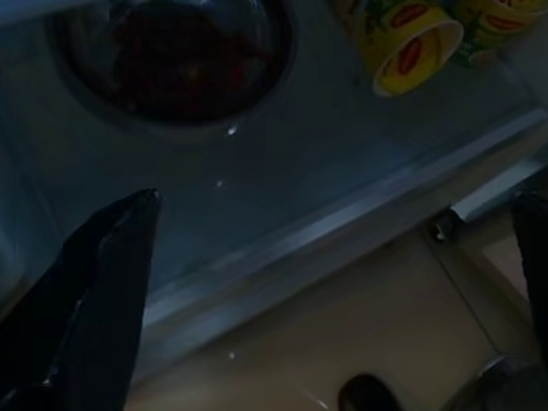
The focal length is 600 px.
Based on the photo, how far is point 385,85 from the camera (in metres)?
0.50

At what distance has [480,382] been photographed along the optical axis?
458 mm

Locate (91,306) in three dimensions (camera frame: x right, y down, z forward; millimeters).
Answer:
(-24, 13, 80)

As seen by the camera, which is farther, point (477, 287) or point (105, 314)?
point (477, 287)

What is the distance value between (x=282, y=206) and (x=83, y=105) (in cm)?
17.1

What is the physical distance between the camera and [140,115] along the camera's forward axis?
15.35 inches

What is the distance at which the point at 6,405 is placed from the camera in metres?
0.07

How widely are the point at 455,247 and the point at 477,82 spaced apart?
14.81 inches

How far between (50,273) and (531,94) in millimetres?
555

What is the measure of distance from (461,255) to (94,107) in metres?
0.64

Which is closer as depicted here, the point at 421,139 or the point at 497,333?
the point at 421,139

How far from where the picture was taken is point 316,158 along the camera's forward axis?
0.50m

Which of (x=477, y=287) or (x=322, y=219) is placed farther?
(x=477, y=287)

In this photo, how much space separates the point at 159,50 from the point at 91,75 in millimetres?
54

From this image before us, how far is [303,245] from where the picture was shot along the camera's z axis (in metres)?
0.47

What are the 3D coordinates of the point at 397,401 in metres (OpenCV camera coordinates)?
(0.158, 0.250, 0.778)

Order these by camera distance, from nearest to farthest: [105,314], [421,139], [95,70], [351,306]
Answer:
[105,314] → [95,70] → [421,139] → [351,306]

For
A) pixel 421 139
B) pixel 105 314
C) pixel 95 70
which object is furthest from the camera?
pixel 421 139

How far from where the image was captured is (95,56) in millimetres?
426

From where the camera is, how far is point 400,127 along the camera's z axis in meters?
0.53

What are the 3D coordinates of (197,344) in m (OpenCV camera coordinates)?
(-0.088, 0.160, 0.712)

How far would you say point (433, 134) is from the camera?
533 mm

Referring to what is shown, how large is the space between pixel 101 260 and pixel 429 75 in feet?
1.53
